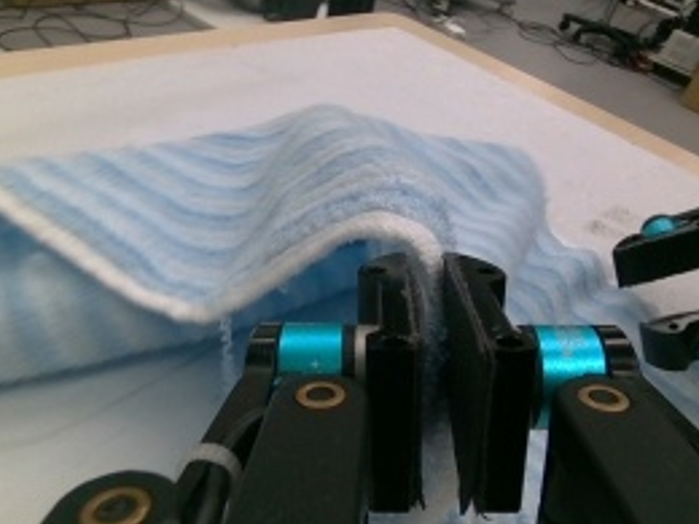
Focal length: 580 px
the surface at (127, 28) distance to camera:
200.4 centimetres
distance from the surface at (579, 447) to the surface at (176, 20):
236.8 centimetres
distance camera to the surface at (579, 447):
6.2 centimetres
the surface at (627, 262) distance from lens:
25.4 centimetres
